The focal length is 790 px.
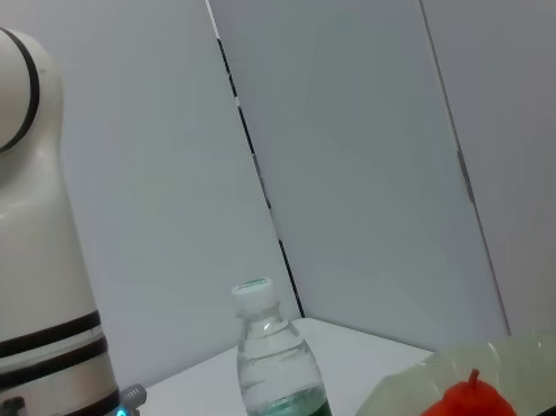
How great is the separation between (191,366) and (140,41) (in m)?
0.412

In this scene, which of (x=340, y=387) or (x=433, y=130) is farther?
(x=340, y=387)

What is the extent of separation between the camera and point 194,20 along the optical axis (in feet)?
3.294

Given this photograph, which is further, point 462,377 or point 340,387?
point 340,387

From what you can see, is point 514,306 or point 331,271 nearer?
point 514,306

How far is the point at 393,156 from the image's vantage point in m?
0.775

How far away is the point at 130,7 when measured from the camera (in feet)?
3.173

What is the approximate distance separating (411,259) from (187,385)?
0.322 metres

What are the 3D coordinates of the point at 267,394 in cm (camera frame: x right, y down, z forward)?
(-0.7, 13.4, 57.4)

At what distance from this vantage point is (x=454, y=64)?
0.654 metres

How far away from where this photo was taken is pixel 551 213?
617 millimetres

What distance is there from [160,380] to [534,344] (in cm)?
50.5

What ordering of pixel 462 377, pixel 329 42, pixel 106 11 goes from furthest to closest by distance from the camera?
pixel 106 11, pixel 329 42, pixel 462 377

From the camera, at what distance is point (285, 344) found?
0.578 m

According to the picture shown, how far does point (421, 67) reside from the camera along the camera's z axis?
0.692 meters

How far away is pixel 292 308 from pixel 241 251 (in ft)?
0.356

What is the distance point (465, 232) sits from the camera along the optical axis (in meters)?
0.716

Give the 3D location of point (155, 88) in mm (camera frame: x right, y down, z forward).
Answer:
(-153, -149, 982)

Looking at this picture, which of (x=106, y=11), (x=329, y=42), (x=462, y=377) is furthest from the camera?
(x=106, y=11)

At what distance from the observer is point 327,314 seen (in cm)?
101.8

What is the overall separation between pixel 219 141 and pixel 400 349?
13.94 inches

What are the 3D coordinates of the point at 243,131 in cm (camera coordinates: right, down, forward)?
(-4.5, -10.0, 103.4)

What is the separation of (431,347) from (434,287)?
8.2cm
